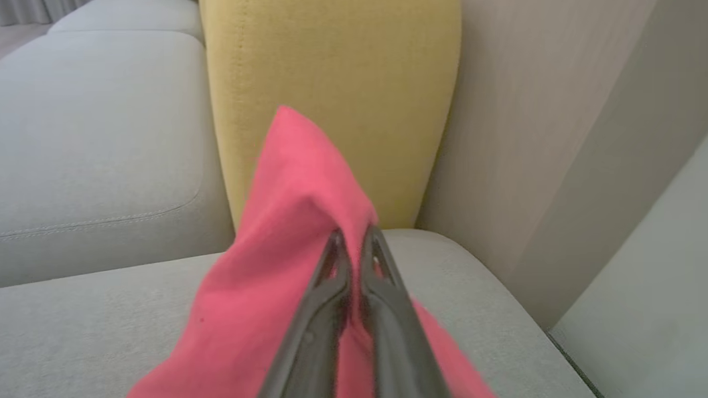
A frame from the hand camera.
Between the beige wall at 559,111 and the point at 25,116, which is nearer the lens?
The beige wall at 559,111.
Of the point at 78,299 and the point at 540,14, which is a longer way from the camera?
The point at 540,14.
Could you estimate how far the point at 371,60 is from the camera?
0.371 metres.
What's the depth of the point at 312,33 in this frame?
0.339 metres.
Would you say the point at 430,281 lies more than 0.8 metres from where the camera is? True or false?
False.
